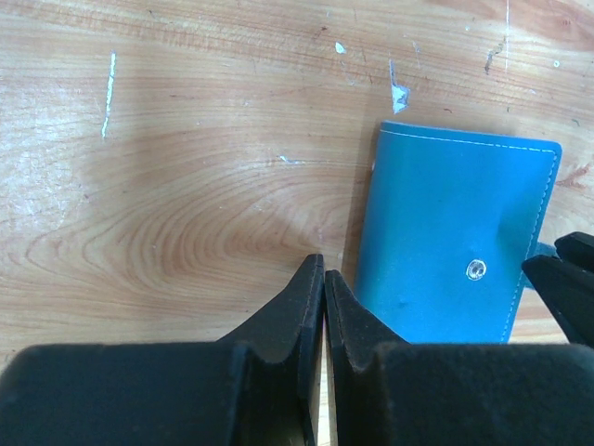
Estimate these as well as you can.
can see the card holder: true
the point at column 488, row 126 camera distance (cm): 16
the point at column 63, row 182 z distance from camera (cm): 11
